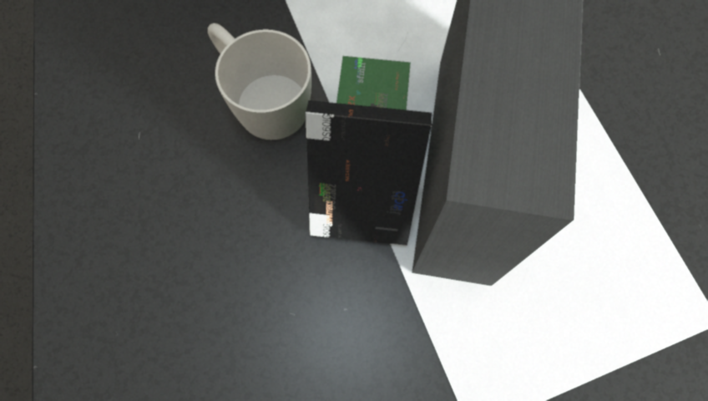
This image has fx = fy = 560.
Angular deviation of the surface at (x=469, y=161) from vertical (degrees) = 90°
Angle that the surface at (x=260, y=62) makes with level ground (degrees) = 83°
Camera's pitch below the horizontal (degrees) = 71°
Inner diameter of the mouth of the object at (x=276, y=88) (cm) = 7.3 centimetres
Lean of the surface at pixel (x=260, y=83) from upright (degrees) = 89°
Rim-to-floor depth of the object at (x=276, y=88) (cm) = 5.8 centimetres
